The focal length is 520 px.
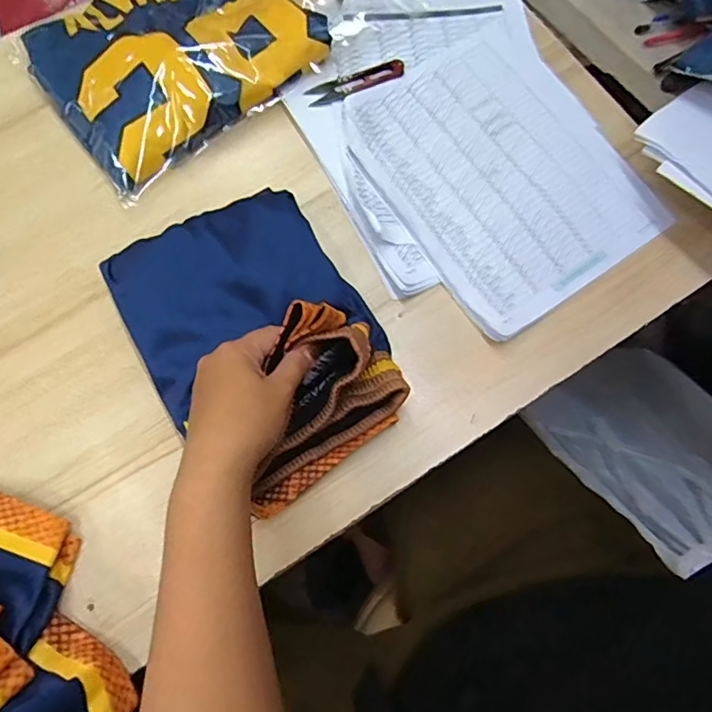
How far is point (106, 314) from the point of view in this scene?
461mm

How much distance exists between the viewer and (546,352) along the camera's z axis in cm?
46.1

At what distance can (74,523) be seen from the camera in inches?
16.26

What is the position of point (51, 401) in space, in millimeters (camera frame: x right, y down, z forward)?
(-259, 39, 443)

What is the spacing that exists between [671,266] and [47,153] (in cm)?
60.1

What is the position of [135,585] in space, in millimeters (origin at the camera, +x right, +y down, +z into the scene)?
(-173, 180, 409)

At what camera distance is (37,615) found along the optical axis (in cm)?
37.5

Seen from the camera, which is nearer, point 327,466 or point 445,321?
point 327,466

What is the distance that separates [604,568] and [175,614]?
32.5 centimetres

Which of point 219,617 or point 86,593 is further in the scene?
point 86,593

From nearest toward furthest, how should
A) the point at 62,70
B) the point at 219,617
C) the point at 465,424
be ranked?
the point at 219,617, the point at 465,424, the point at 62,70

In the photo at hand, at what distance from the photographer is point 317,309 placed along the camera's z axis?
0.38m

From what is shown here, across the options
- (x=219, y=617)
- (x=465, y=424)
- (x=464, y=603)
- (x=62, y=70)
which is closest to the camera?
(x=219, y=617)

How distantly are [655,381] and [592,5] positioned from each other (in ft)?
1.64

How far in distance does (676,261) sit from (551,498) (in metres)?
0.25

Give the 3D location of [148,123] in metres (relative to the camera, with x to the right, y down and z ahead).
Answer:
(-0.191, -0.215, 0.481)

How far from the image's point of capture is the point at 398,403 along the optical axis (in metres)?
0.42

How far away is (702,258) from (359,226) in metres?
0.33

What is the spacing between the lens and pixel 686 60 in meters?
0.46

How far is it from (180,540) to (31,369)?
0.26 meters

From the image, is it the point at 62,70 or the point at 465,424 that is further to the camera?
the point at 62,70

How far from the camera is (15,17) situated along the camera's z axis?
4.643 feet

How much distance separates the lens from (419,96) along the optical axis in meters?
0.53
